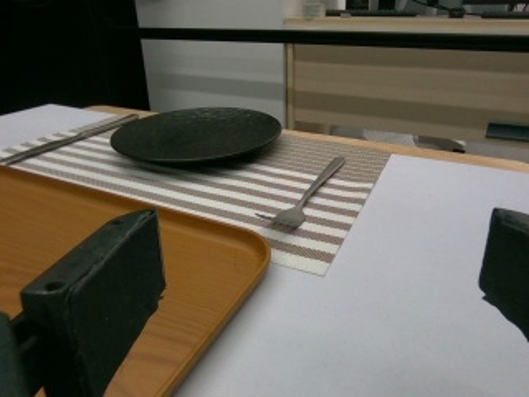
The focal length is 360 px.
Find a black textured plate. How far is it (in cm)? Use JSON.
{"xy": [202, 134], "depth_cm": 48.0}
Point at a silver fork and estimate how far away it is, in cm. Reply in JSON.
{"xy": [290, 219], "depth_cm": 30.4}
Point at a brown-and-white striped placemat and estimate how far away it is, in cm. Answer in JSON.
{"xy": [242, 187], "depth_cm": 35.8}
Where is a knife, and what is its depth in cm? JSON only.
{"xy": [17, 157], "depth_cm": 42.8}
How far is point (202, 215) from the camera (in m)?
0.309
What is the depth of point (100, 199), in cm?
32.2
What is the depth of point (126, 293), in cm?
7.5
